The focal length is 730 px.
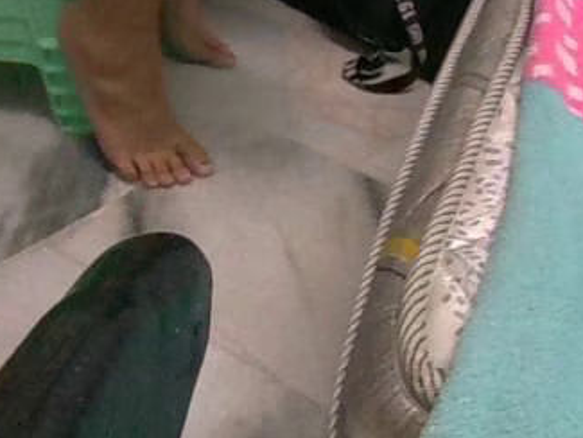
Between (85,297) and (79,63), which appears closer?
(85,297)

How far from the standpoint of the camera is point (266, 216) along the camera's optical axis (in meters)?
0.879

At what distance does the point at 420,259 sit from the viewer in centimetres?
28.8

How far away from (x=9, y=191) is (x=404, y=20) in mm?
557

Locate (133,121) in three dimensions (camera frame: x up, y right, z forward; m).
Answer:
(0.111, -0.176, 0.868)

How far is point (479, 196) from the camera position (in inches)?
12.32

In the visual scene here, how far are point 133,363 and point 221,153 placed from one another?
878 millimetres

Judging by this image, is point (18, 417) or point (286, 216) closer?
point (18, 417)

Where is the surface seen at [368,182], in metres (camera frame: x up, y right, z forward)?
(0.046, 0.099, 0.914)

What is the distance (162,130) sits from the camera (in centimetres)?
89.0

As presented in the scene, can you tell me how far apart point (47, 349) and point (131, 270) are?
0.65 inches

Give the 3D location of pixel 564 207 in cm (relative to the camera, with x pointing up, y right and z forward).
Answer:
(0.5, 11.5, 29.4)

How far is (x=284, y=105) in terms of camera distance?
1010 millimetres

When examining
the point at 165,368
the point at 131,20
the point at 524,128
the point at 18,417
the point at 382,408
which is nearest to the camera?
the point at 18,417

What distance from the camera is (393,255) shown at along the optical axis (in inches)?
12.34

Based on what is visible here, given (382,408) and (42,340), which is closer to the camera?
(42,340)

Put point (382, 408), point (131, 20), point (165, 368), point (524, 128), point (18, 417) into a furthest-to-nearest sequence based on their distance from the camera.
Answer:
point (131, 20), point (524, 128), point (382, 408), point (165, 368), point (18, 417)

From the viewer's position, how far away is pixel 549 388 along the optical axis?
0.757 ft

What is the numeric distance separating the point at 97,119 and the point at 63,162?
9.1 cm

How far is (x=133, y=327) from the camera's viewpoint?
0.256 ft

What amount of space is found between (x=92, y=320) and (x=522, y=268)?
0.719 ft

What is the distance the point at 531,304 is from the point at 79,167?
76.0 centimetres

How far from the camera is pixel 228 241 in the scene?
85.6cm
